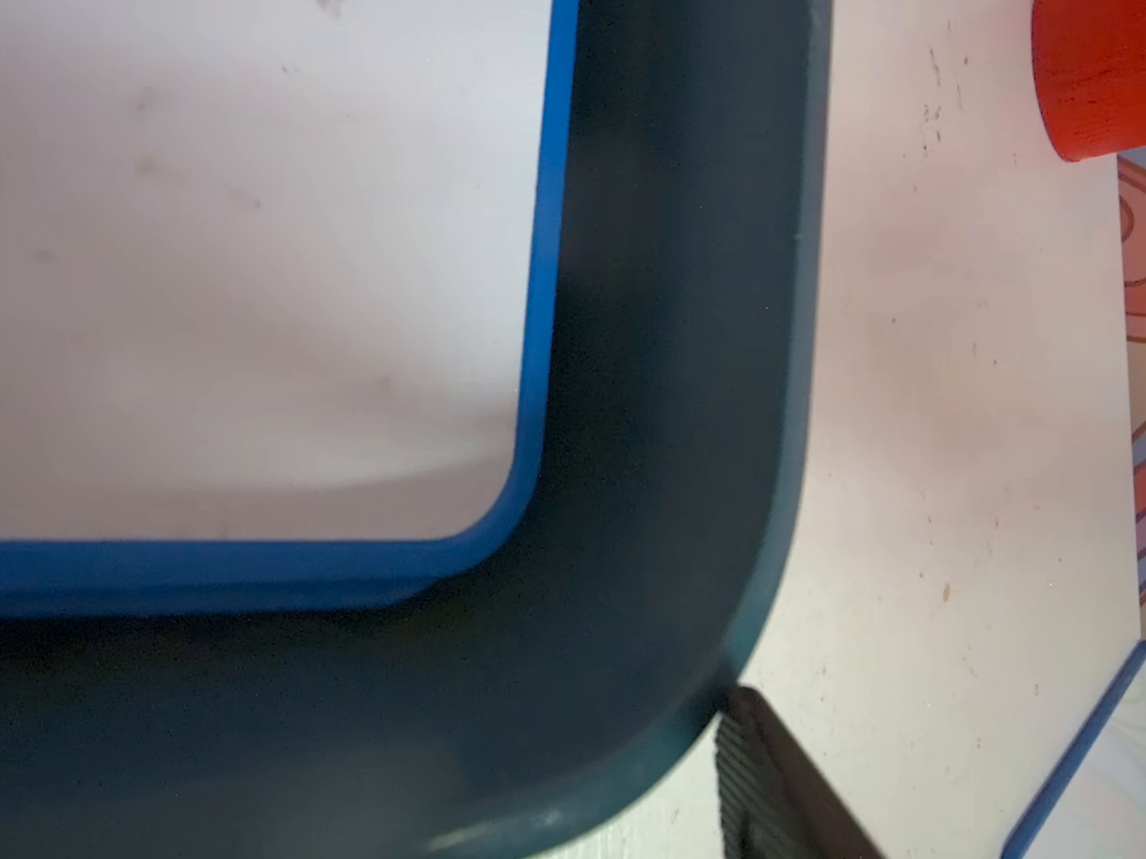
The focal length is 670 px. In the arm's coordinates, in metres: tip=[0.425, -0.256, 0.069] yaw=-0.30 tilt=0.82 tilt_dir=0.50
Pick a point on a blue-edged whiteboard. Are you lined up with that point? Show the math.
Blue-edged whiteboard: pixel (49, 101)
Where the gripper would land if lowered straight down: (344, 654)
Gap right in the image: about -0.053 m
Gap up in the image: about 0.089 m
Image right, in the arm's axes = (cos(yaw), sin(yaw)) = (cos(-0.30), sin(-0.30)) = (0.955, -0.296)
Image up, in the arm's axes = (-sin(yaw), cos(yaw)) = (0.296, 0.955)
Move = gap right * image right + gap up * image up = -0.053 * (0.955, -0.296) + 0.089 * (0.296, 0.955) = (-0.024, 0.101) m
New position = tip + move = (0.425, -0.256) + (-0.024, 0.101) = (0.401, -0.155) m
Distance to move = sqrt((-0.024)^2 + 0.101^2) = 0.104 m
Lined up (within 0.02 m)? 0.104 >= 0.02, so no
